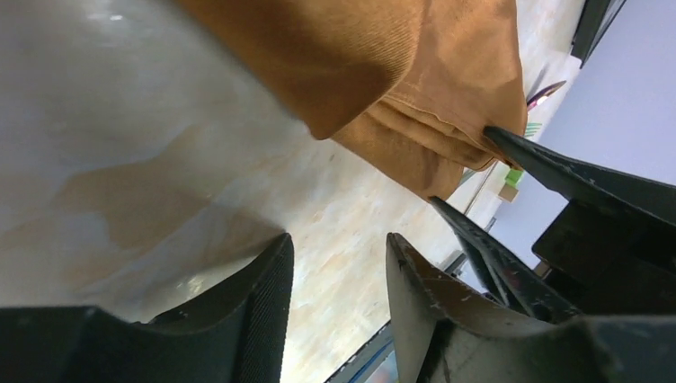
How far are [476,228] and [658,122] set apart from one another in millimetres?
677

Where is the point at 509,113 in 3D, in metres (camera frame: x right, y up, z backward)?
(0.100, 0.045, -0.225)

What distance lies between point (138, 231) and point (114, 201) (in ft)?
0.039

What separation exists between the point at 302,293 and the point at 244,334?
0.125 meters

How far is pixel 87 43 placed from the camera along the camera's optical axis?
0.062 metres

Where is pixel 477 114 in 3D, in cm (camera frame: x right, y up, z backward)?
(7.0, 3.8, -19.2)

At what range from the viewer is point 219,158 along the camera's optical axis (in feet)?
0.326

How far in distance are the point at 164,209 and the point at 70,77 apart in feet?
0.125

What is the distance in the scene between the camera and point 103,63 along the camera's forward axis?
2.59 inches

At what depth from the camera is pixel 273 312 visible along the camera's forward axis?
0.335 feet

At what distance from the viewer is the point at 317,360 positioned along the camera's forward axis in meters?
0.286

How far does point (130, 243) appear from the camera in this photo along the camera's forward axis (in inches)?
3.58

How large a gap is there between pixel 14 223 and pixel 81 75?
0.029 metres

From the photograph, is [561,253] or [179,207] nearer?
[179,207]

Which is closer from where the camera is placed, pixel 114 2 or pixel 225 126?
pixel 114 2

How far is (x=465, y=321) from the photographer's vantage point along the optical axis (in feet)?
0.225

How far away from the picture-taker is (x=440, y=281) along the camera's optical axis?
0.312ft

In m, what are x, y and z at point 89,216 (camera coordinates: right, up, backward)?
(-0.051, -0.005, -0.079)

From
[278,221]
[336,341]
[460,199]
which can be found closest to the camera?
[278,221]

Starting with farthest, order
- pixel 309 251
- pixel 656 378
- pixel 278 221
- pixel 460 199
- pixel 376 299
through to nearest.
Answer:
pixel 460 199 → pixel 376 299 → pixel 309 251 → pixel 278 221 → pixel 656 378

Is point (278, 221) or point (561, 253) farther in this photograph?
point (561, 253)

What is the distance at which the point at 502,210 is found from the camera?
2.820 feet

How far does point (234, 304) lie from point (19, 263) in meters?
0.040
